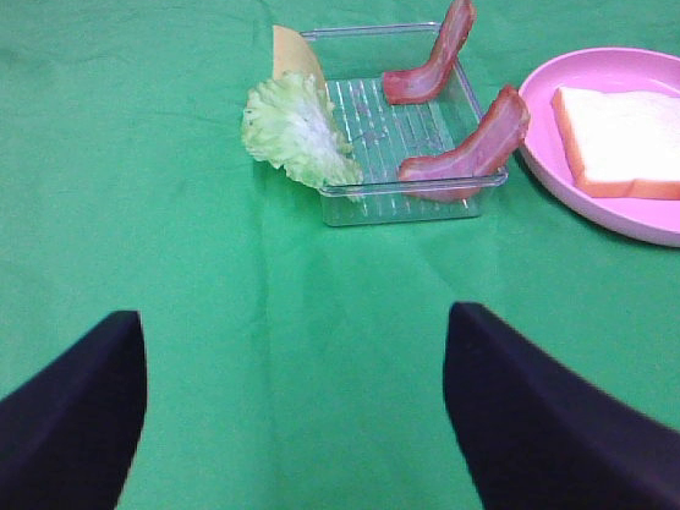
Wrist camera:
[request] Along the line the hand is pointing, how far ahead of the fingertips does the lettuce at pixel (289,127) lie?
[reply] Something like 32.4 cm.
